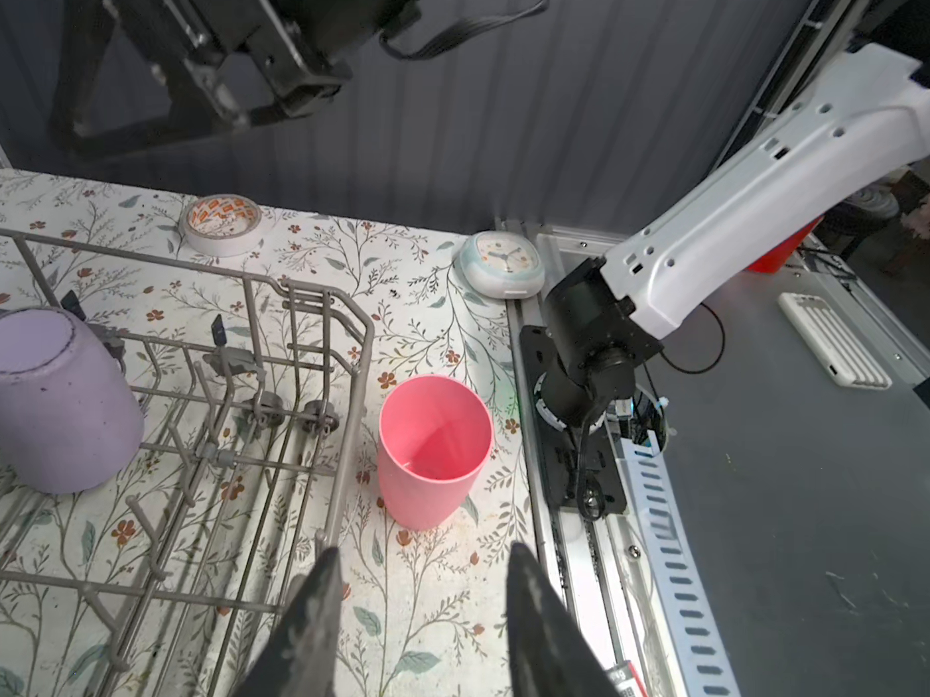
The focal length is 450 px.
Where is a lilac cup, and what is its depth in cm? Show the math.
Location: (62, 415)
Endpoints: (11, 312), (97, 485)
Size in the image = sqrt((97 - 11)^2 + (485 - 312)^2) = 193 px
Physical size: about 11.9 cm
Distance = focal length * physical size / size in the image = 450 * 11.9 / 193 = 27.7 cm
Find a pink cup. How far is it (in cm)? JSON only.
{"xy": [433, 420], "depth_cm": 36.4}
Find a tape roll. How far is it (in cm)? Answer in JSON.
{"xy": [221, 221], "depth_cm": 57.8}
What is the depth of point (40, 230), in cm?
52.4
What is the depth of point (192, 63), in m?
0.149
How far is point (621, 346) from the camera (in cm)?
34.9
